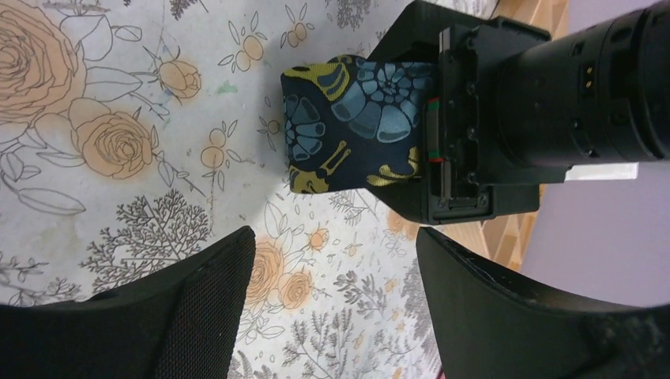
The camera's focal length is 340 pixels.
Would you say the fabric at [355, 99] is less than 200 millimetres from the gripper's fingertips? yes
